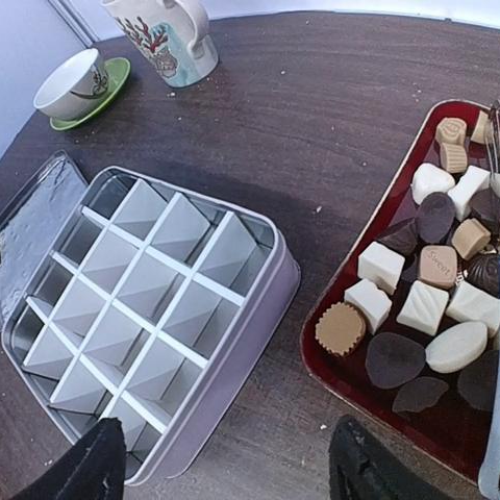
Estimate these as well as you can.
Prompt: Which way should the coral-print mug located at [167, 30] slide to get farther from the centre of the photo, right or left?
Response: Left

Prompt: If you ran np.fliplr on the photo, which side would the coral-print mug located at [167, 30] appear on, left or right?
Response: Right

